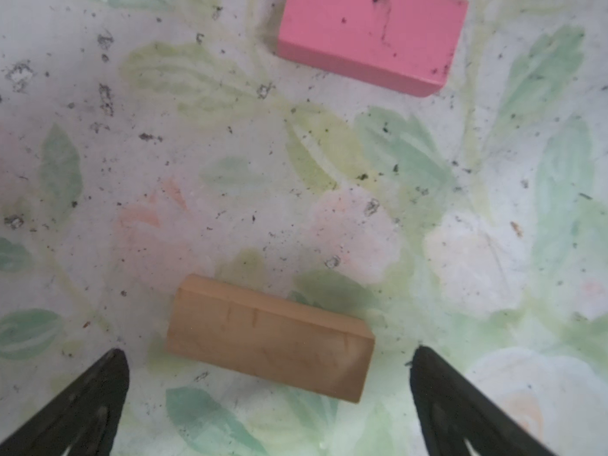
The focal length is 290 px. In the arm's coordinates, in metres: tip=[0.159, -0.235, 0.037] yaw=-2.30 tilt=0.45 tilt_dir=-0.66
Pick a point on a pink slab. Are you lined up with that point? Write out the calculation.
Pink slab: at (366, 27)
Spot straight below the gripper: (269, 347)
Gap right in the picture ≈ 0.034 m
Gap up in the picture ≈ 0.106 m
Picture right, in the arm's axes = (cos(yaw), sin(yaw)) = (cos(-2.30), sin(-2.30)) = (-0.666, -0.746)
Picture up, in the arm's axes = (-sin(yaw), cos(yaw)) = (0.746, -0.666)
Move = gap right × picture right + gap up × picture up = 0.034 × (-0.666, -0.746) + 0.106 × (0.746, -0.666) = (0.056, -0.096) m
New position = tip + move = (0.159, -0.235) + (0.056, -0.096) = (0.215, -0.331) m
Distance to move = √(0.056² + (-0.096)²) = 0.111 m
Lined up (within 0.02 m)? 0.111 ≥ 0.02, so no
